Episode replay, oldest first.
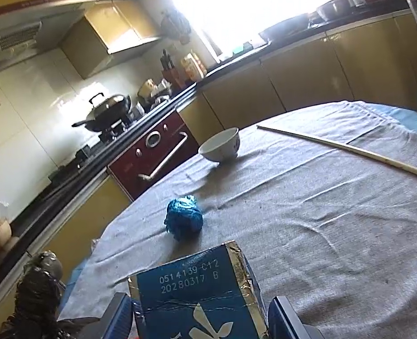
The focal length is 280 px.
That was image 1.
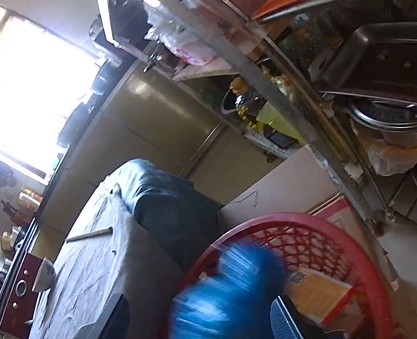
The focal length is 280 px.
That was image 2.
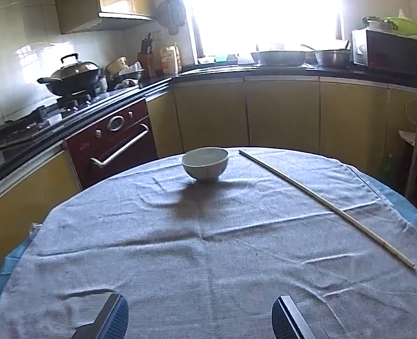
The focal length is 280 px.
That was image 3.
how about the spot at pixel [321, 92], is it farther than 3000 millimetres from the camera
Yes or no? no
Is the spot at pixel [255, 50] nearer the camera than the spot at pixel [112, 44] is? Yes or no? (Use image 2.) yes
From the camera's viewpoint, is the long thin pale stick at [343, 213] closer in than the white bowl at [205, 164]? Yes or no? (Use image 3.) yes
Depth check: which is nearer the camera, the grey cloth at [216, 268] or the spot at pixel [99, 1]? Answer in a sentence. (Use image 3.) The nearer to the camera, of the grey cloth at [216, 268] and the spot at pixel [99, 1], is the grey cloth at [216, 268].
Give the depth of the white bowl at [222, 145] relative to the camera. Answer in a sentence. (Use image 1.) The scene depth at the white bowl at [222, 145] is 661 millimetres.
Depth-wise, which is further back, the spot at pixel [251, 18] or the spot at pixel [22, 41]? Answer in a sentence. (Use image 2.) Checking the spot at pixel [251, 18] against the spot at pixel [22, 41], the farther from the camera turns out to be the spot at pixel [22, 41].
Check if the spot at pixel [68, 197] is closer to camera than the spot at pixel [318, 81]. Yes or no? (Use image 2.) no
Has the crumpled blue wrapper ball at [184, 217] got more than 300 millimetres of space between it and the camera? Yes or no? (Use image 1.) yes
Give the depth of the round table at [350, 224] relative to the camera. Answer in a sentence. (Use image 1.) The distance between the lens and the round table at [350, 224] is 303 millimetres.
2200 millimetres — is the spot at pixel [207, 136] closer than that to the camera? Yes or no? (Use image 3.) yes
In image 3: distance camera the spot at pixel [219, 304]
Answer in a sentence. From the lens, the spot at pixel [219, 304] is about 329 millimetres away.
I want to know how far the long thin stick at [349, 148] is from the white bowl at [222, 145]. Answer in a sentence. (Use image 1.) The distance from the long thin stick at [349, 148] to the white bowl at [222, 145] is 306 millimetres.
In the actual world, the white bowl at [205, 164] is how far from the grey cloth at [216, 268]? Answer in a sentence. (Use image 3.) The vector from the white bowl at [205, 164] to the grey cloth at [216, 268] has a length of 321 millimetres.
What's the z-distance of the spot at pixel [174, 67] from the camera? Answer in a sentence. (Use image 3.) The spot at pixel [174, 67] lies at roughly 1980 millimetres from the camera.
